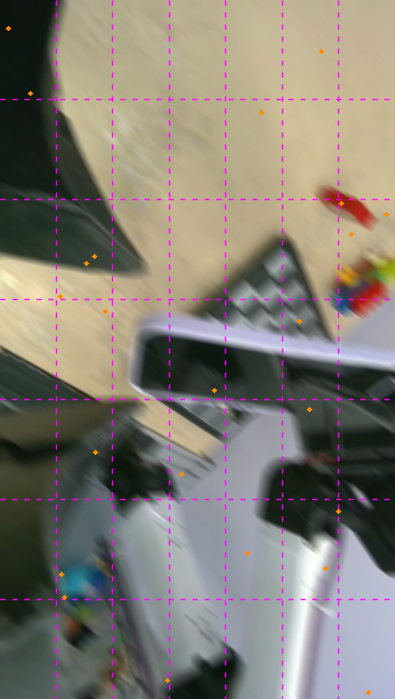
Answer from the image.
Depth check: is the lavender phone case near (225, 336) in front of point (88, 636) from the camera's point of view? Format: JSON {"result": true}
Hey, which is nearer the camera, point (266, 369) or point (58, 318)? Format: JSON {"result": "point (266, 369)"}
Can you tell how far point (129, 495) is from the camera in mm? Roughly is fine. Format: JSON {"result_mm": 497}
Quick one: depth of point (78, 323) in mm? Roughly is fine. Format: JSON {"result_mm": 453}
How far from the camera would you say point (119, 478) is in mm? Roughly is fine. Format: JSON {"result_mm": 511}
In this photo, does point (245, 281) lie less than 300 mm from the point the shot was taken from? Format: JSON {"result": false}
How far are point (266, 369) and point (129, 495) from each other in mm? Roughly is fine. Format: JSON {"result_mm": 376}
